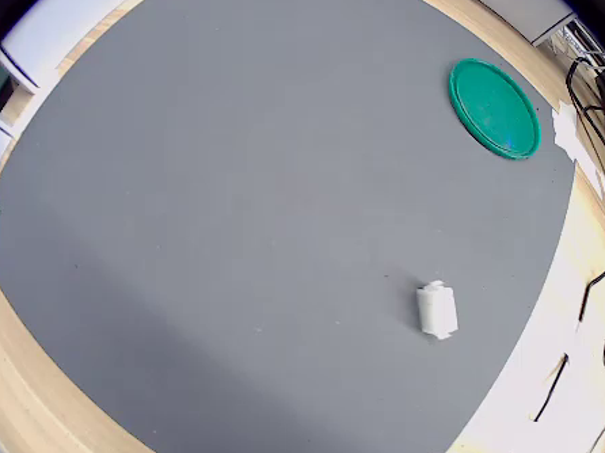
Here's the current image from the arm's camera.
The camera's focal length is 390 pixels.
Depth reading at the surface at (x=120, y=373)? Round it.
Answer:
approx. 18 cm
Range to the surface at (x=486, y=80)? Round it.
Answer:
approx. 23 cm
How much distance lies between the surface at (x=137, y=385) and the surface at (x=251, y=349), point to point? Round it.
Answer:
approx. 7 cm
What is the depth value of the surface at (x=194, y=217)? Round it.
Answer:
approx. 20 cm
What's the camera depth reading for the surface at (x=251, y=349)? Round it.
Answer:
approx. 19 cm
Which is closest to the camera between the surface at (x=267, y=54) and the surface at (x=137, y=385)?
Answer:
the surface at (x=137, y=385)
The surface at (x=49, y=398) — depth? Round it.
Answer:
approx. 17 cm
